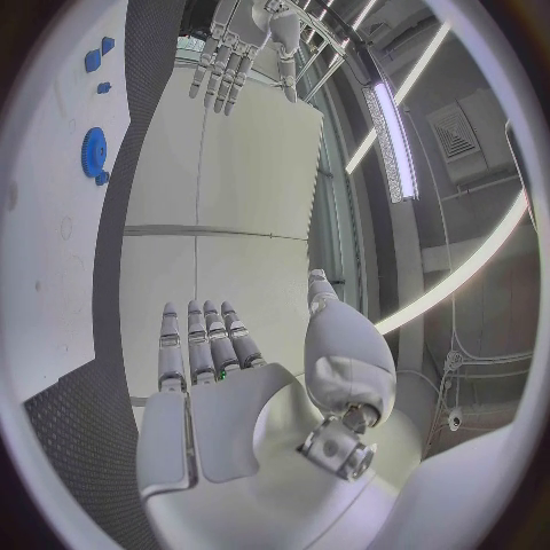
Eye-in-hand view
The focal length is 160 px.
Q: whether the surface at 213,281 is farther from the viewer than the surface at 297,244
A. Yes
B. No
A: B. No
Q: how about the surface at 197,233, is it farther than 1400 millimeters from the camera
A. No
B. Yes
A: A. No
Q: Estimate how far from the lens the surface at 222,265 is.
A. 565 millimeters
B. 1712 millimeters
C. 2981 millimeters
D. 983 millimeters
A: D. 983 millimeters
